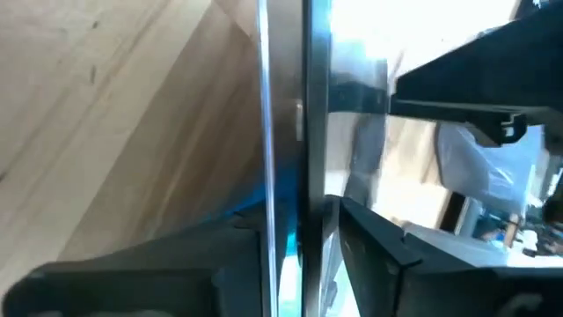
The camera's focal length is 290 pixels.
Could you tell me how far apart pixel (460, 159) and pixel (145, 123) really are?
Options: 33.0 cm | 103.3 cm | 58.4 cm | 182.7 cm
33.0 cm
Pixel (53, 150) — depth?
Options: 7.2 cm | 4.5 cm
7.2 cm
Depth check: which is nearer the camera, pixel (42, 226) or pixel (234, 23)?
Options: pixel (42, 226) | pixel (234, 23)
pixel (42, 226)
